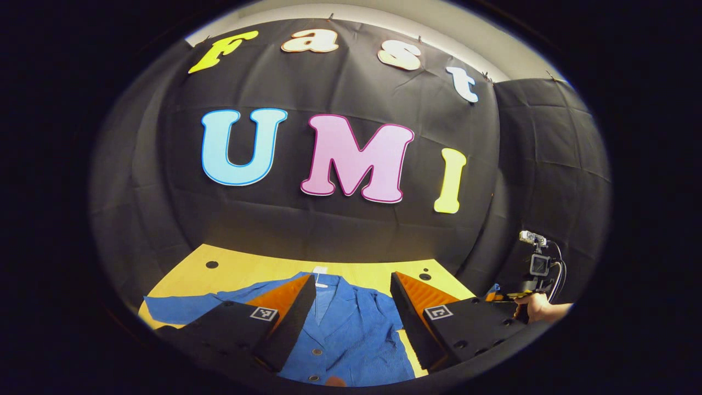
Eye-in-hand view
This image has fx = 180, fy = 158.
Depth order question: does the blue buttoned garment located at x=340, y=328 come after the yellow wooden table located at x=246, y=271 going away from the camera? Reply YES or NO.
NO

From where this photo was taken, how far away is the spot at x=333, y=103? A rough figure will do.
Close to 22 inches.

i need the depth for the spot at x=414, y=116
A rough figure will do.
24 inches or so.

What distance is the spot at x=449, y=230 from the camera at? A rough figure will do.
Maybe 31 inches.

Now find how far the yellow wooden table located at x=246, y=271 is from the blue buttoned garment located at x=340, y=328. A rough figure will do.
Roughly 17 inches.

Please tell me the depth of the spot at x=366, y=319 as seen from the camera. A rough figure will do.
I'd say 16 inches.

